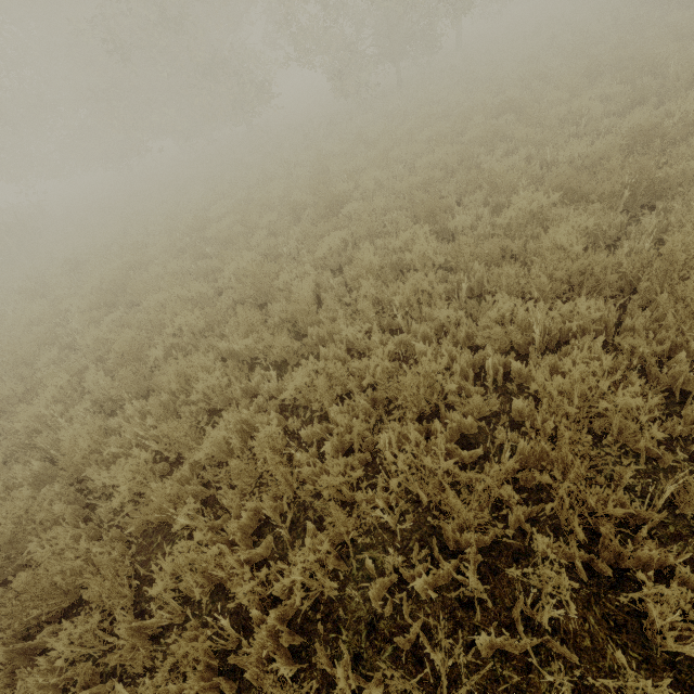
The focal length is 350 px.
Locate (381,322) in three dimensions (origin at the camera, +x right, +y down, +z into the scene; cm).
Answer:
(49, -35, 498)

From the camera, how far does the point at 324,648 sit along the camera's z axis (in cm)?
257

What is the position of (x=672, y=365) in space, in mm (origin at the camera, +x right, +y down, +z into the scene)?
(2984, 174, 3178)

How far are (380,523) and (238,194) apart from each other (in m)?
12.5

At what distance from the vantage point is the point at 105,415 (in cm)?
543

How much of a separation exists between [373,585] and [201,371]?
11.7ft

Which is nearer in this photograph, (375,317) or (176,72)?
(375,317)

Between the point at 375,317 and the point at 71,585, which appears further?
the point at 375,317

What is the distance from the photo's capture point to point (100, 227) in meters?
16.1

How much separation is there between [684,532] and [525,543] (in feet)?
3.45

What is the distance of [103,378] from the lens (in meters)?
5.80

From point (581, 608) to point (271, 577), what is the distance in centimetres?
227

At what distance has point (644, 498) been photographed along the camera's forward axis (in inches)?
105

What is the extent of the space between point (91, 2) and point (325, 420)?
29734mm

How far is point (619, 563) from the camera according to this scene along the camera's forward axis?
2355 mm

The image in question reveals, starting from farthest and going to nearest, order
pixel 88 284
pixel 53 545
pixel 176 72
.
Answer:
pixel 176 72 > pixel 88 284 > pixel 53 545

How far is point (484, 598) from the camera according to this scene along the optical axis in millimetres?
2301

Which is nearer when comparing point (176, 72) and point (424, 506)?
point (424, 506)

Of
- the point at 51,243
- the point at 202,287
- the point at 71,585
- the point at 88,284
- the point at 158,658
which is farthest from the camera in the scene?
the point at 51,243

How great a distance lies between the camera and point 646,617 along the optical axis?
86.7 inches

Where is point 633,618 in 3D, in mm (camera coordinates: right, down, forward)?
(1829, 1732, 2213)

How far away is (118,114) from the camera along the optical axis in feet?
59.4

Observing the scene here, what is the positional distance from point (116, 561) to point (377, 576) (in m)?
2.63
